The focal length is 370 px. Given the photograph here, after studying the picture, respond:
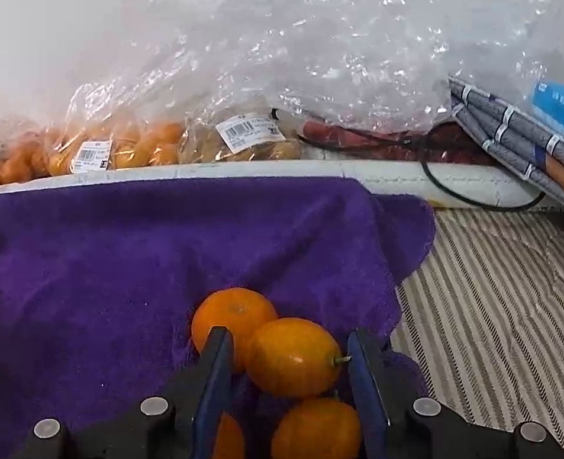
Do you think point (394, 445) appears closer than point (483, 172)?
Yes

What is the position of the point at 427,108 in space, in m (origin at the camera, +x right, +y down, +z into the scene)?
(0.113, -0.096, 0.258)

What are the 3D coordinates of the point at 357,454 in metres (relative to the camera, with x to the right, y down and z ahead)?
(0.025, 0.077, 0.106)

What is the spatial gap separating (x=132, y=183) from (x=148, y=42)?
0.200 m

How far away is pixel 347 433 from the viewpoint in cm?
10.7

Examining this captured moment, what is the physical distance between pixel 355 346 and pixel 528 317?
14.5 cm

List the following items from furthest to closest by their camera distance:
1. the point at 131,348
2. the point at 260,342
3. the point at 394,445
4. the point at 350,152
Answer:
the point at 350,152 > the point at 131,348 > the point at 260,342 > the point at 394,445

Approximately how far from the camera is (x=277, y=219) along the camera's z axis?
0.754ft

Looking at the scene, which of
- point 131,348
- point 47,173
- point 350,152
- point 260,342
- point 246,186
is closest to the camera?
point 260,342

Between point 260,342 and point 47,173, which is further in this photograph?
point 47,173

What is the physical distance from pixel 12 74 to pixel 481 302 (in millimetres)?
561

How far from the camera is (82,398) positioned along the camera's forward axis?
14.6 cm

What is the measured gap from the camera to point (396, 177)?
249mm

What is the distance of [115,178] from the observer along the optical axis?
10.12 inches

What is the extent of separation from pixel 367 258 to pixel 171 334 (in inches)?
4.22

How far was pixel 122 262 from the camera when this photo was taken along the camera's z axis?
0.739 ft

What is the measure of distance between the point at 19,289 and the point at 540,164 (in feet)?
1.244

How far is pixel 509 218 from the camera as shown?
0.253m

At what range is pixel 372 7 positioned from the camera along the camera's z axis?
0.288m

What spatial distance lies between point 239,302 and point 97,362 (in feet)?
0.285

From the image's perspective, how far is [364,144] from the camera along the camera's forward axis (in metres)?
0.295

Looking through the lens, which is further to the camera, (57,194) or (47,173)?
(47,173)

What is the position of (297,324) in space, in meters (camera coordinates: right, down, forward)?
(0.006, 0.035, 0.132)
